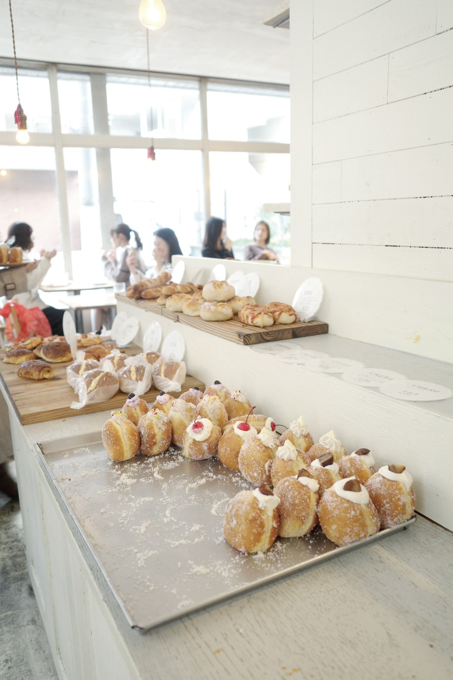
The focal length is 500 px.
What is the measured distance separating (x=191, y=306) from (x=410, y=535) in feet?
3.99

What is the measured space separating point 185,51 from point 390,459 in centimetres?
534

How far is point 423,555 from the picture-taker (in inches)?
34.3

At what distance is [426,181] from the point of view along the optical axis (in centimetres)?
140

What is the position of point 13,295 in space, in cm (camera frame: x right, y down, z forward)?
(-147, -31, 347)

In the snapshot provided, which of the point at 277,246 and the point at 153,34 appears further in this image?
the point at 277,246

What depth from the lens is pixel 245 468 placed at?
1.11 m

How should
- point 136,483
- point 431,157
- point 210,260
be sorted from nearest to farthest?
point 136,483, point 431,157, point 210,260

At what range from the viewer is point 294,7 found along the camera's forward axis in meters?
1.83

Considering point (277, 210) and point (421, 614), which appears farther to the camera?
point (277, 210)

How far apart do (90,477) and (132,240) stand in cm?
493

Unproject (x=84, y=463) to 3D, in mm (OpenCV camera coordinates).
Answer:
(-355, 307, 1251)

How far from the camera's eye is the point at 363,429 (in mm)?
1110

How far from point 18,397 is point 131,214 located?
5.04 metres

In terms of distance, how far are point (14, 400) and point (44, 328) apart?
1.17m

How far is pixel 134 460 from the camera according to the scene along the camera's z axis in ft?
4.13

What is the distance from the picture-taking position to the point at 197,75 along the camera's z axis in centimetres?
625

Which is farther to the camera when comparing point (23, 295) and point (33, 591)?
point (23, 295)

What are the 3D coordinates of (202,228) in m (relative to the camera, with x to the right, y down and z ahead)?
(-0.33, -1.54, 6.98)

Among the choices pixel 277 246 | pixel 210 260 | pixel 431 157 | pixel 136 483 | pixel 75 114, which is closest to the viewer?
pixel 136 483

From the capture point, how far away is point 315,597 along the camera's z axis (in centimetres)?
79

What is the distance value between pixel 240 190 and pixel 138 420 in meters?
6.22

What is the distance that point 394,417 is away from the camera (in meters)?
1.02
